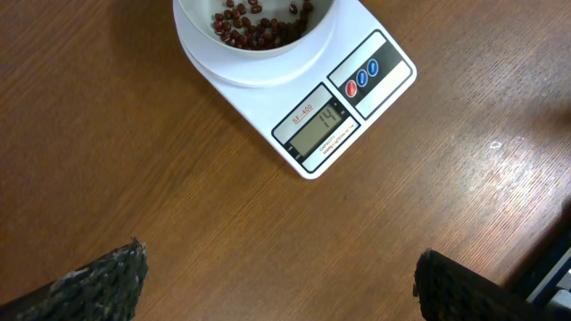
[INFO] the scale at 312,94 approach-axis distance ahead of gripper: 20cm
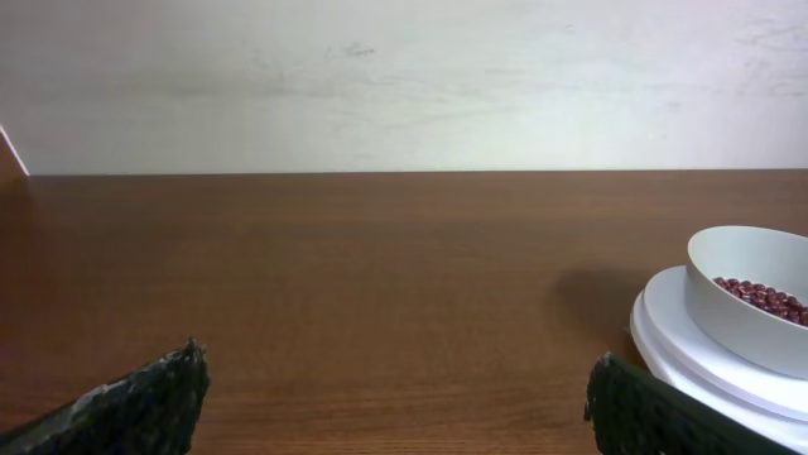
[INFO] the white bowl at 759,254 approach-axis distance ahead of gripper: 20cm
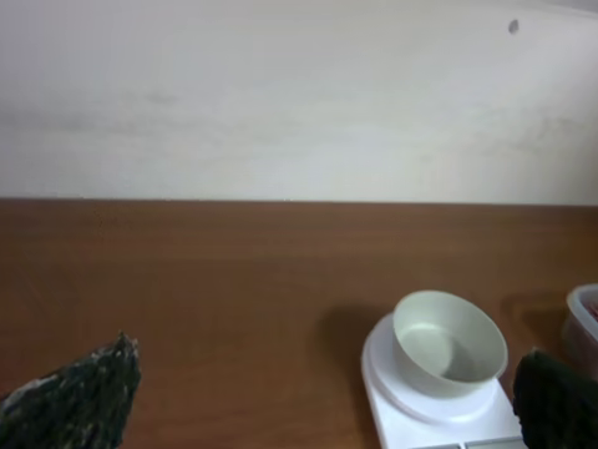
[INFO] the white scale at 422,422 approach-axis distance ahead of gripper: 20cm
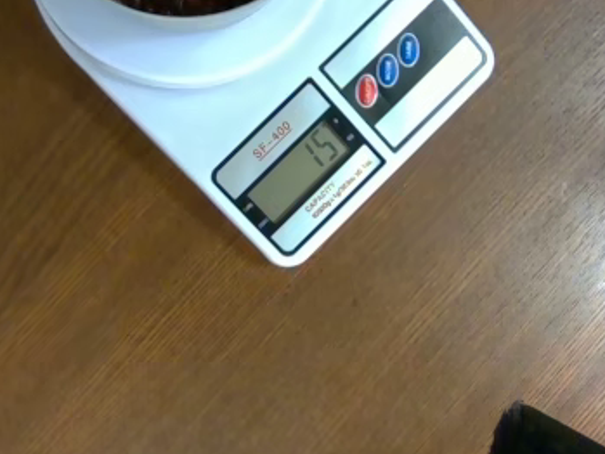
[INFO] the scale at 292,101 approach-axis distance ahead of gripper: 20cm
